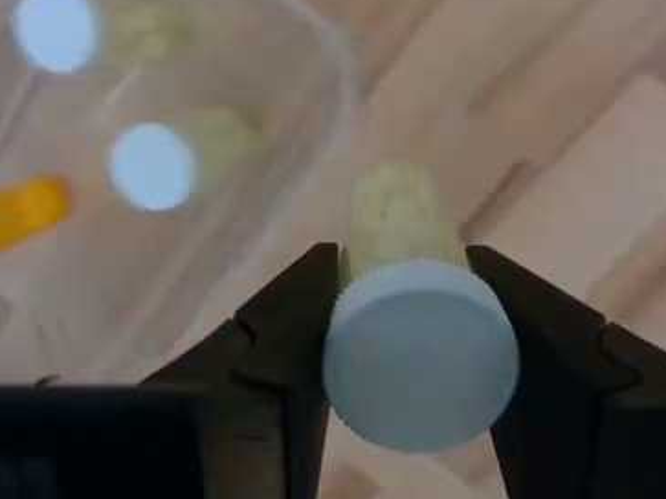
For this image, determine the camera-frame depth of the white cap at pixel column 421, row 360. 0.08 meters
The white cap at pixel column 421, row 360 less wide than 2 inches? Yep
